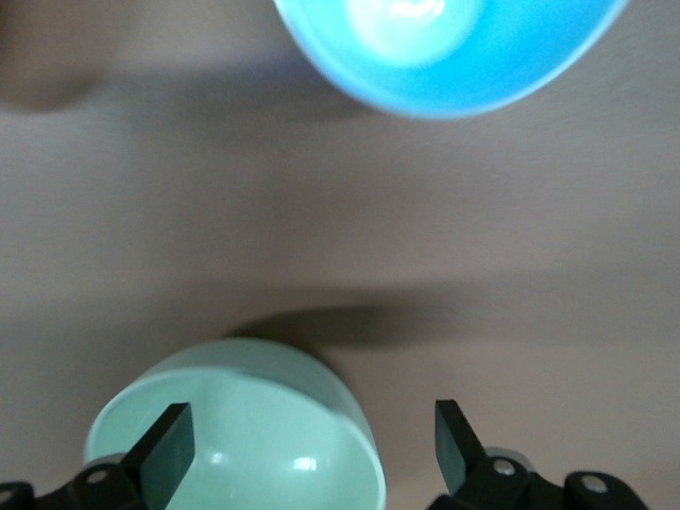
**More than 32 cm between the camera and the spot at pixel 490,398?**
no

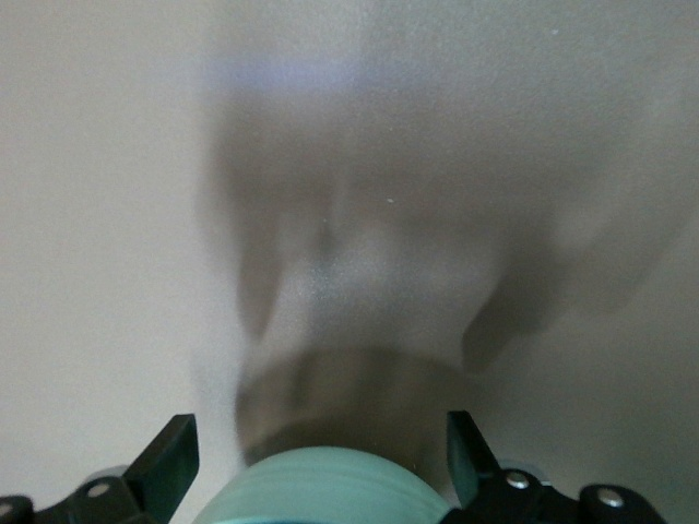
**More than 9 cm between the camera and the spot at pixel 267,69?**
yes

